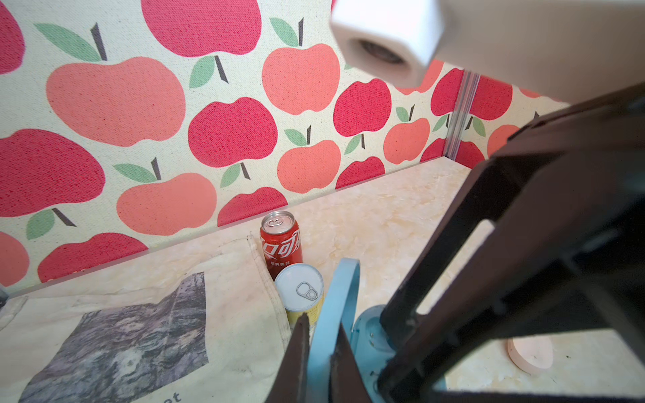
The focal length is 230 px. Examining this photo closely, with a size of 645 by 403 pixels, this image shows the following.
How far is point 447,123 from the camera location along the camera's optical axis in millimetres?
773

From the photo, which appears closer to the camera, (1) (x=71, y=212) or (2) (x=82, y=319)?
(2) (x=82, y=319)

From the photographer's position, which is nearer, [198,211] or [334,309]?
[334,309]

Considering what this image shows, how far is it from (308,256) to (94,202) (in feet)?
1.380

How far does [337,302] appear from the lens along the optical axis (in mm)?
86

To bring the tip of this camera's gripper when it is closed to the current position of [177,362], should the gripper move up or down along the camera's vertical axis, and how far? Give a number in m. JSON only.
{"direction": "down", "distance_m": 0.118}

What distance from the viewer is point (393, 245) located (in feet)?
1.534

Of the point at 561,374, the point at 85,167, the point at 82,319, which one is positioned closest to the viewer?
the point at 561,374

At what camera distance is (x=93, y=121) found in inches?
15.08

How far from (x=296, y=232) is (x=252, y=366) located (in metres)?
0.170

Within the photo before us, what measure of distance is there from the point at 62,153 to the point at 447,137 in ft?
3.260

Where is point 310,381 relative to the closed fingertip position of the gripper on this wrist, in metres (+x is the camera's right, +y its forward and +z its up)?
(-0.003, -0.027, -0.002)

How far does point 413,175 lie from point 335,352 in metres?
0.686

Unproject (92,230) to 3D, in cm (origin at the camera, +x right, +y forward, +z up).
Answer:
(-45.1, 45.1, -6.3)

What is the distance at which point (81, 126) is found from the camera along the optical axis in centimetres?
37.9

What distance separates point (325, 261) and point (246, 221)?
0.237 meters

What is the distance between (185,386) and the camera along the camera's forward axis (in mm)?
233

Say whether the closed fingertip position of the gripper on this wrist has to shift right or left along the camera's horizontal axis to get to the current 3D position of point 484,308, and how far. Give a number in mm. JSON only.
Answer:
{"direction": "right", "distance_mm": 44}

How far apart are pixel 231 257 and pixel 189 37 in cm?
36.8

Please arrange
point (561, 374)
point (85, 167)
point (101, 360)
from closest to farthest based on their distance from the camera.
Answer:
point (101, 360) → point (561, 374) → point (85, 167)

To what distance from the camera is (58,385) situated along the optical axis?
223 millimetres

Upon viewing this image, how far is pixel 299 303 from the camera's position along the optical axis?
31.2 cm

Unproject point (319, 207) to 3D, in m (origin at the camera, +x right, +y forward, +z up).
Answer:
(0.004, 0.581, -0.023)

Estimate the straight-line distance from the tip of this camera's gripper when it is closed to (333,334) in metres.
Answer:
0.020

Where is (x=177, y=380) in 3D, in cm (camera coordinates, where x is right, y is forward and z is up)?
(-14.6, 23.4, -17.8)

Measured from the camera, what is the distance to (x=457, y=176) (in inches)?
26.50
